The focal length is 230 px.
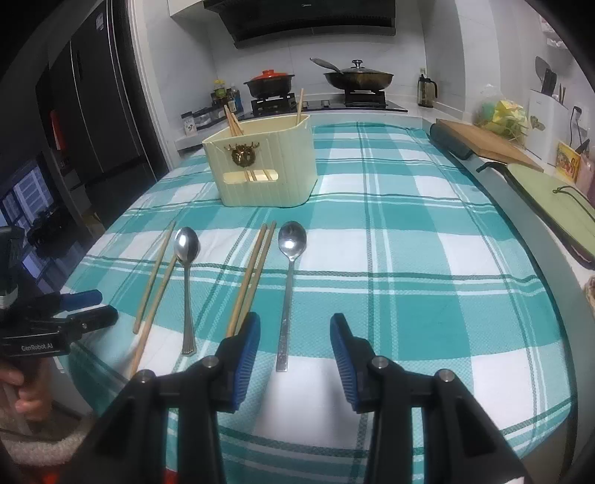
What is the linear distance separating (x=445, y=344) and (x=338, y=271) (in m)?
0.137

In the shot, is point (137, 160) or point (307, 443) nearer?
point (307, 443)

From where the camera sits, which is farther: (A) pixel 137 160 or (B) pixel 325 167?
(A) pixel 137 160

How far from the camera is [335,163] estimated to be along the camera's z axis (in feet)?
1.523

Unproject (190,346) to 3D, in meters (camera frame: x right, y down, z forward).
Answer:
(-0.101, 0.087, 0.197)

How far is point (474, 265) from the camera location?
21.3 cm

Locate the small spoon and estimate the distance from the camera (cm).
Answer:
(286,335), 19.8 cm

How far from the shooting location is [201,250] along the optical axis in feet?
1.014

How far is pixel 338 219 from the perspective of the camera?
313mm

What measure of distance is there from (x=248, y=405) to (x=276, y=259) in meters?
0.168

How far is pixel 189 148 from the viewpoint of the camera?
871 millimetres

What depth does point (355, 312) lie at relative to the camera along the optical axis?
20.5 centimetres

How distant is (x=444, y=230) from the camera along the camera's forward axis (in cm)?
26.5

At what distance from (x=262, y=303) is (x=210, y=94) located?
4.428 feet

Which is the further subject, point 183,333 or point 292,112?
point 292,112

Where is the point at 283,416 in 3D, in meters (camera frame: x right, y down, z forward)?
(-0.007, 0.120, 0.142)

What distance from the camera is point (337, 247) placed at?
0.273m

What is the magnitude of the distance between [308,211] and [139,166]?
1.039m
